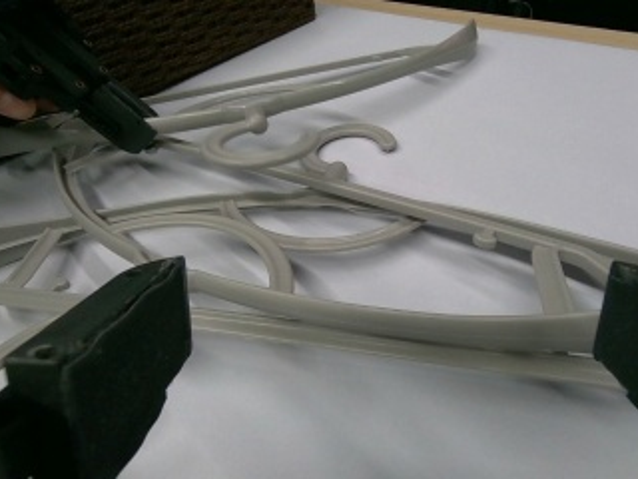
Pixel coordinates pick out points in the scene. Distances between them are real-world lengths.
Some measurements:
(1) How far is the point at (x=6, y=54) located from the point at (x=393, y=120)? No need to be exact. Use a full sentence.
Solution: From the point at (x=6, y=54) to the point at (x=393, y=120) it is 0.23 metres.
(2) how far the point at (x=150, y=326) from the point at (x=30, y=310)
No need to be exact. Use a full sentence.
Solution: Between the point at (x=150, y=326) and the point at (x=30, y=310), the distance is 0.20 metres.
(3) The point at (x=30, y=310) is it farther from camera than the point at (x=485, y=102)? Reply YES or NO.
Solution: NO
